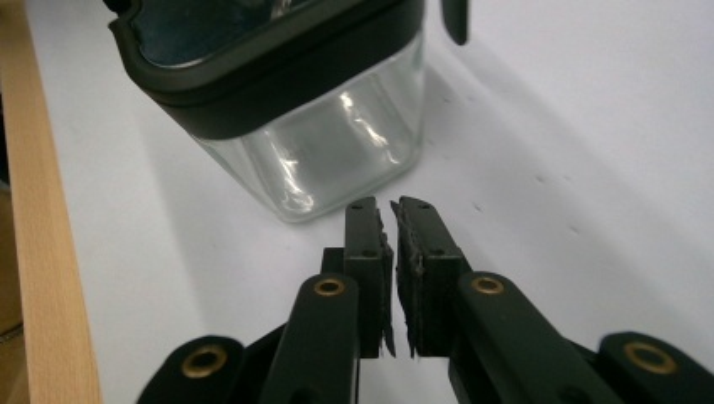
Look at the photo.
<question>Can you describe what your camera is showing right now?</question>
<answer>My two dark gripper fingers reach in from the bottom of the view, nearly closed together. Just beyond them is a clear container with a dark top, standing on a white surface. A strip of light wood runs along the left side.</answer>
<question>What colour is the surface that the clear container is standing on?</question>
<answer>The surface is white.</answer>
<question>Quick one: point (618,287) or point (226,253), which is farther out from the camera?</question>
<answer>point (226,253)</answer>
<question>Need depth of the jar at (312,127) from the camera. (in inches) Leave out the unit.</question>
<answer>6.5</answer>
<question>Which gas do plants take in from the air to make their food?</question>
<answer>Plants take in carbon dioxide for photosynthesis.</answer>
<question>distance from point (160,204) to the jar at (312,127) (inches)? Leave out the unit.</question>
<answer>3.1</answer>
